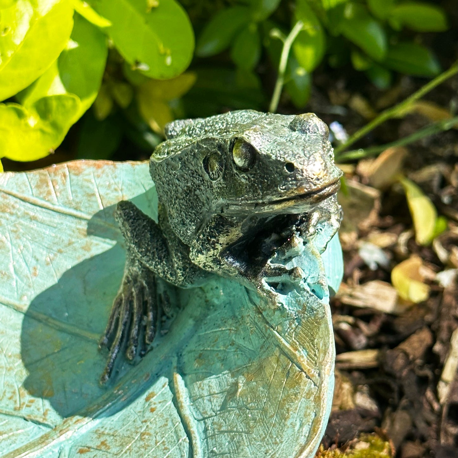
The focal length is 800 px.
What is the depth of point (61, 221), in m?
0.253
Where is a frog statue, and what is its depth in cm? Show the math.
Position in the image: (222, 212)
Opposite edges: (99, 344), (321, 121)
Span in the image = sqrt((321 - 99)**2 + (344 - 121)**2) = 315 px
True span ~ 8.0 cm
Distance from the camera = focal length * true span / span in the image = 800 * 8.0 / 315 = 20.3 cm
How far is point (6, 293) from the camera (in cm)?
23.8
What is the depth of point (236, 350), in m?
0.215
